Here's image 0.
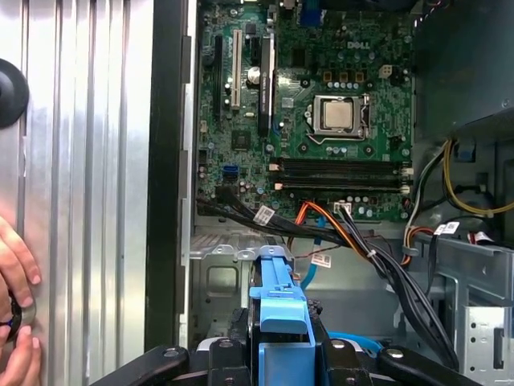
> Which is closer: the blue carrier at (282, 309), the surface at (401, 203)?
the blue carrier at (282, 309)
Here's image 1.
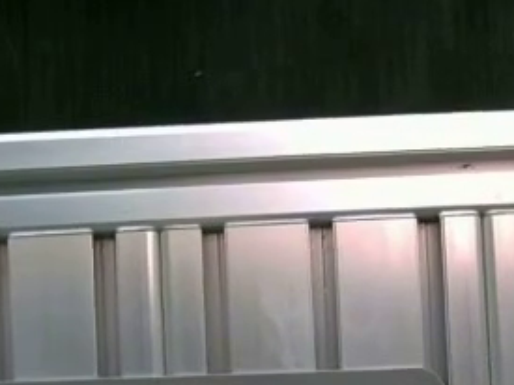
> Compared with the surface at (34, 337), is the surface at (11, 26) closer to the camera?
no
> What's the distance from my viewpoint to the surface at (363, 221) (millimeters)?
around 270 mm
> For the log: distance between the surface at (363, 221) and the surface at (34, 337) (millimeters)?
around 126 mm
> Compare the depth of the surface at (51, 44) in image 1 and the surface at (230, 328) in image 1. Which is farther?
the surface at (51, 44) in image 1
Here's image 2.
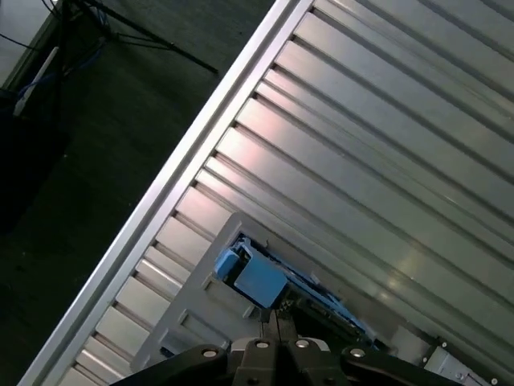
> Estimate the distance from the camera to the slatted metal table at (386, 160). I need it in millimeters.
around 351 mm
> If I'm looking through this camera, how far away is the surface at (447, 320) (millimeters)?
around 346 mm
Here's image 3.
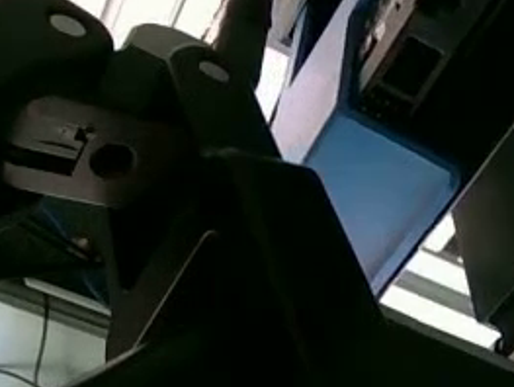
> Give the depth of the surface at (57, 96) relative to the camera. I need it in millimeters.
around 100 mm
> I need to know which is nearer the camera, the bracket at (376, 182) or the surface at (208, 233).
the surface at (208, 233)
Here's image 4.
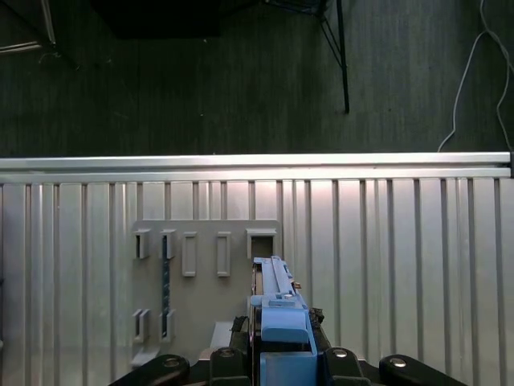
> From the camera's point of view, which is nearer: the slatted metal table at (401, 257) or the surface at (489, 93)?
the slatted metal table at (401, 257)
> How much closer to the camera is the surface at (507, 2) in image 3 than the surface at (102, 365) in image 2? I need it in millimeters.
242 mm
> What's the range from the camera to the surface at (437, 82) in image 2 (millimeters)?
around 353 mm
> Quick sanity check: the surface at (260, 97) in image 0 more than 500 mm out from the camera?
no
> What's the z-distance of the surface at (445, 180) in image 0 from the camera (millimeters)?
around 343 mm
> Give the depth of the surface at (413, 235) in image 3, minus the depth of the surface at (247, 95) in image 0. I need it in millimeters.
-239 mm
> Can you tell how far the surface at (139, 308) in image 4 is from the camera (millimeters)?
around 434 mm
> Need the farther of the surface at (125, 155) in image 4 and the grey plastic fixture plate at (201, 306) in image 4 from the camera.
the surface at (125, 155) in image 4
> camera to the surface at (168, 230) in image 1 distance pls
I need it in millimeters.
around 277 mm
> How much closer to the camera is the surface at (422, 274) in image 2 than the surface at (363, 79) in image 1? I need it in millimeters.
771 mm
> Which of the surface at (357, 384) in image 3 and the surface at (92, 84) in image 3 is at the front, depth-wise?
the surface at (357, 384) in image 3
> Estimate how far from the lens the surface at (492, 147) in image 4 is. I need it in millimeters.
around 1292 mm
